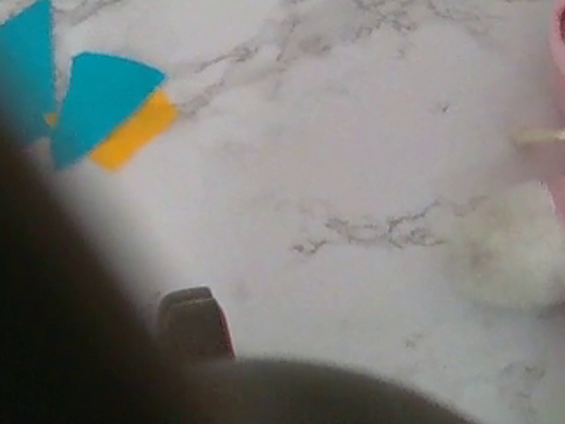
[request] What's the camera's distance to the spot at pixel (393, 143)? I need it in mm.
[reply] I'd estimate 337 millimeters.
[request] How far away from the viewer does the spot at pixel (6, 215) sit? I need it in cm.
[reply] 29.0 centimeters.
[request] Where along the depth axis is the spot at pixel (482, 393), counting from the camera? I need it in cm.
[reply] Estimated at 29.8 centimeters.
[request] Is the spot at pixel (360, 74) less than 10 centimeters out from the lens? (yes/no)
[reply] no
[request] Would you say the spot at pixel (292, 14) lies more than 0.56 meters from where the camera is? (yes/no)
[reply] no
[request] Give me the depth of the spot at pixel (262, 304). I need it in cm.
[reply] It's roughly 29.7 centimeters from the lens.
